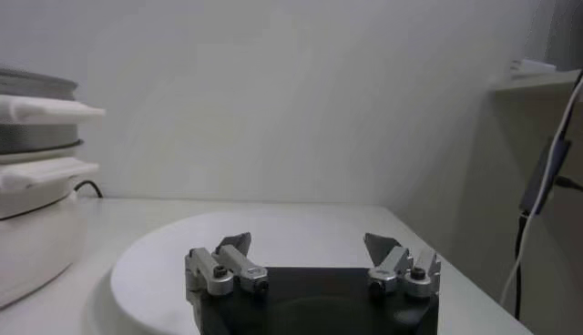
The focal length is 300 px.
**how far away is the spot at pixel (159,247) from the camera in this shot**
Around 14.7 inches.

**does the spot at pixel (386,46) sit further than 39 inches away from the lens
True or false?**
False.

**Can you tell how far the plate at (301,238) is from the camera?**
Around 18.7 inches.

